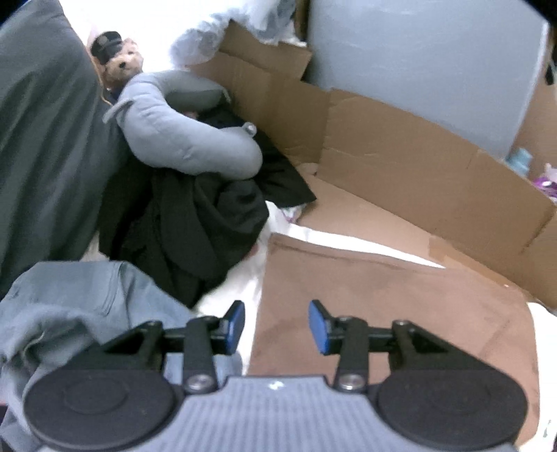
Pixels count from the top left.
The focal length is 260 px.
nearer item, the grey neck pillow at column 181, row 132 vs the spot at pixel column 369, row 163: The grey neck pillow at column 181, row 132
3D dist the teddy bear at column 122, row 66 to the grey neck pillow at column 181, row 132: 0.214 m
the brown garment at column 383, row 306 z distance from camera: 0.345 m
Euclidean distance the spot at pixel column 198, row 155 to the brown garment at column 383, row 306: 0.333 m
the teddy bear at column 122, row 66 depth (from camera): 0.309 m
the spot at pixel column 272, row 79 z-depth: 0.412 m
